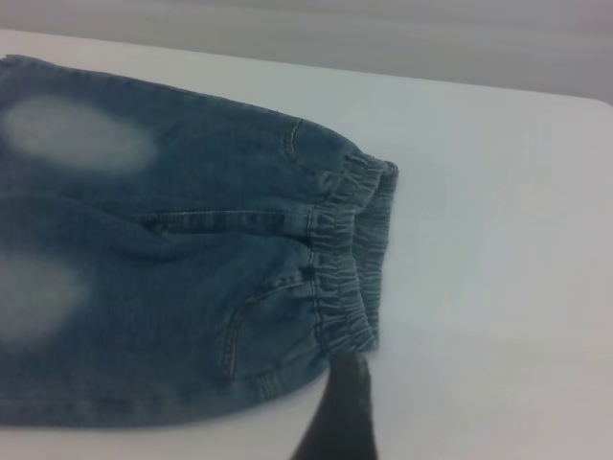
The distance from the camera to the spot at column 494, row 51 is 0.779 metres.
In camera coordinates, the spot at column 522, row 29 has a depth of 0.754 metres.
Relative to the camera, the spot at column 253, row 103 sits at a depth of 0.711 metres.
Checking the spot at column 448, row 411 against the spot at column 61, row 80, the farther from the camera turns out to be the spot at column 61, row 80.
